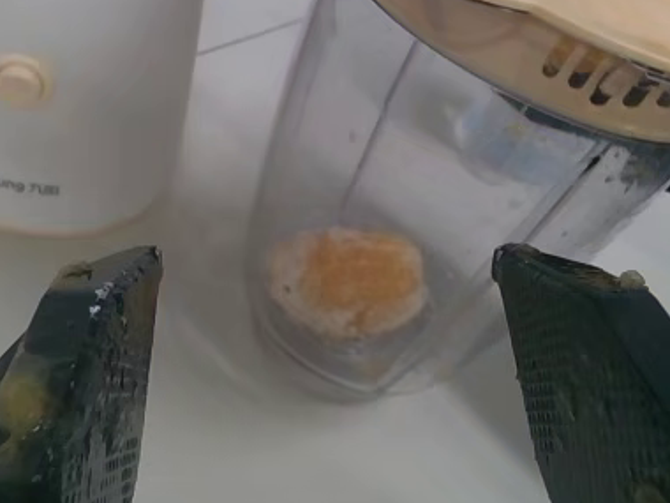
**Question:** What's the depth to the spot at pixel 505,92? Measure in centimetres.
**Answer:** 16.9 centimetres

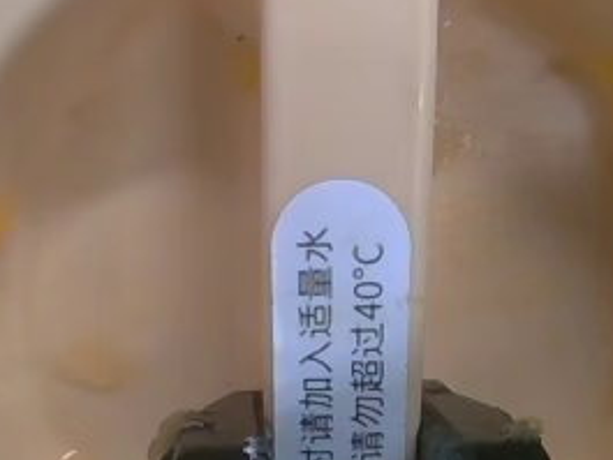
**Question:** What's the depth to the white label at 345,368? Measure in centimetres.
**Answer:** 8.6 centimetres

